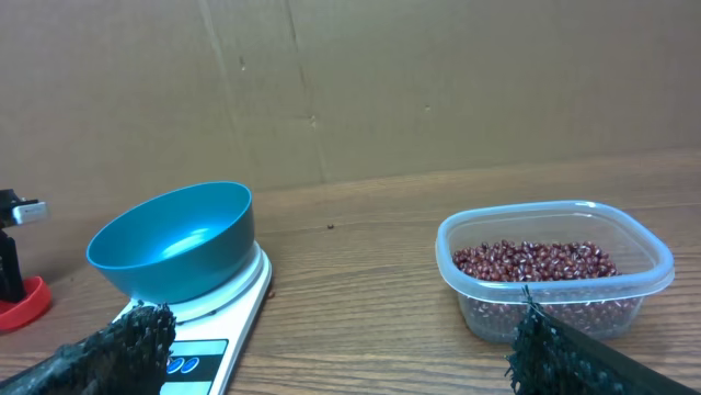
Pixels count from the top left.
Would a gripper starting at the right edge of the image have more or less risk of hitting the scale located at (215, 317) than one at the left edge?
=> Less
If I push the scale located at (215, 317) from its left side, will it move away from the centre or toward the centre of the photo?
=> Toward the centre
